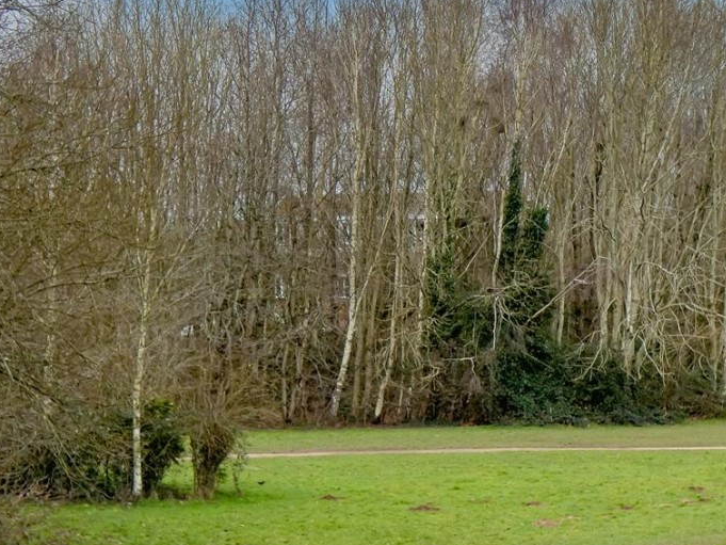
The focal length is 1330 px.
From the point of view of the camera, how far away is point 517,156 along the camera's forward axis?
58.7m

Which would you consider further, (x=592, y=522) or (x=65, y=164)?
(x=592, y=522)

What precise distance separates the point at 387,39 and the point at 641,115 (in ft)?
38.9

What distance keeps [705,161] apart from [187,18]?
26649mm

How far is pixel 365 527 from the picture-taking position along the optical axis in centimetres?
2767

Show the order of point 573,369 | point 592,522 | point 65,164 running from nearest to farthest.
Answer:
point 65,164, point 592,522, point 573,369

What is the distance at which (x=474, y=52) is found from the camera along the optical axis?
5832 centimetres

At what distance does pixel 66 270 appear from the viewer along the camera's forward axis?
59.7 ft

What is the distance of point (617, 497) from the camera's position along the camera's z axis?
32728mm

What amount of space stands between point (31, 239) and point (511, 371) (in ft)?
136

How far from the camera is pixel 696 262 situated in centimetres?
6192

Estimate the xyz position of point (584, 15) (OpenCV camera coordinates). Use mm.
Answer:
(10445, -12125, 62090)

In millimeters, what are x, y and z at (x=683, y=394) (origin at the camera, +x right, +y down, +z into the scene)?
(14587, 5537, 59802)

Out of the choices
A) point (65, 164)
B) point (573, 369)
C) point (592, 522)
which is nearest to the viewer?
point (65, 164)

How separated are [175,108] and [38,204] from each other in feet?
72.3

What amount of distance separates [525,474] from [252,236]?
82.2 feet

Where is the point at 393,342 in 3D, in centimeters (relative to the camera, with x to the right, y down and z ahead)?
(133, 301, 5711)

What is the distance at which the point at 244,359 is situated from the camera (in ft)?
174

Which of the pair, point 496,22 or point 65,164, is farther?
point 496,22

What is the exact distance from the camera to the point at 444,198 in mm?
57423

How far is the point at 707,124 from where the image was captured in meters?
61.0

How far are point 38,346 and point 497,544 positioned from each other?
1143 cm
